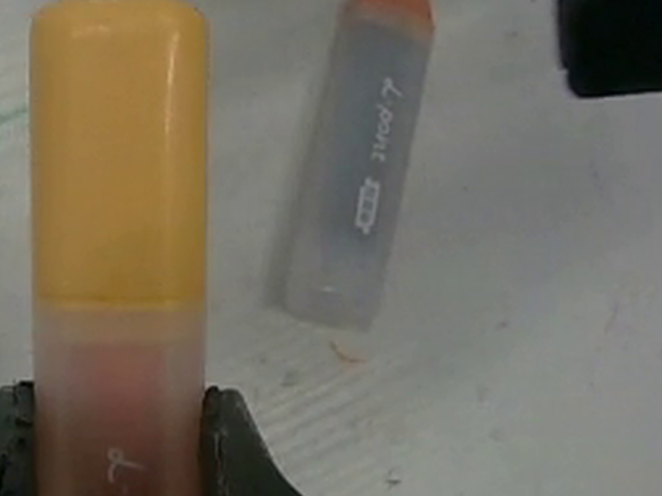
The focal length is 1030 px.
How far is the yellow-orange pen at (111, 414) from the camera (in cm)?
13.5
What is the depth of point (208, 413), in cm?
13.2
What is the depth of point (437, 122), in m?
0.27
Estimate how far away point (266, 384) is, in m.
0.24
